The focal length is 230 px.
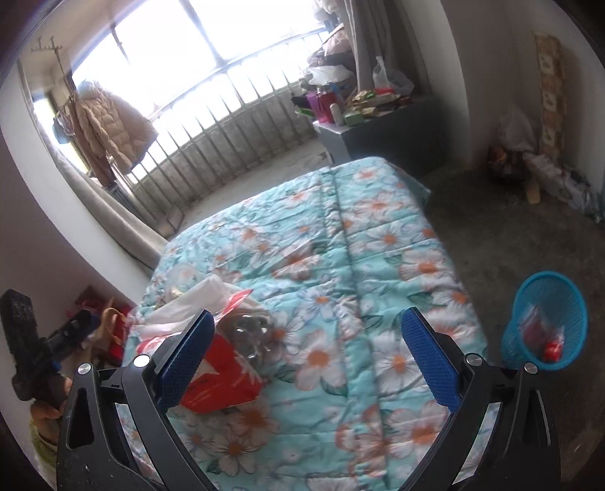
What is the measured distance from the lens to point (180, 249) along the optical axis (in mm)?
522

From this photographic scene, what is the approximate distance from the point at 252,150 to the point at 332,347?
223.3cm

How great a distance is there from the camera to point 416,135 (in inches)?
36.31

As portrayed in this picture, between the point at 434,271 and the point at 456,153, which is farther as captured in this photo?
the point at 456,153

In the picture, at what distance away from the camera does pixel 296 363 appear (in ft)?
0.738

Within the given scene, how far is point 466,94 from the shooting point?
0.710 meters

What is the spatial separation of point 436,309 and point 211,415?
0.289 metres

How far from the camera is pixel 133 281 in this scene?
3.726 ft

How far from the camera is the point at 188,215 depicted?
215.0cm

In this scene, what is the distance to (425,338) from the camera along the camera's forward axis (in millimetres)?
81

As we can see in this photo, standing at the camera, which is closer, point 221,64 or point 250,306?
point 250,306

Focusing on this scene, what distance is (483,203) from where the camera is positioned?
811 mm

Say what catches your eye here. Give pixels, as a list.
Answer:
- blue mesh basket [544,321]

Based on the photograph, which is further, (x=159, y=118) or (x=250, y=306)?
(x=159, y=118)

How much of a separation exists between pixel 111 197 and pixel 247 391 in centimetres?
167.3

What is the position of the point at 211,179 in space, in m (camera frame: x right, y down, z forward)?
(-0.993, -0.707, 2.182)

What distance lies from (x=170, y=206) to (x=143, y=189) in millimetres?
386

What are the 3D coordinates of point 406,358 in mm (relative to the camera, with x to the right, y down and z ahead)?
(95, 107, 193)
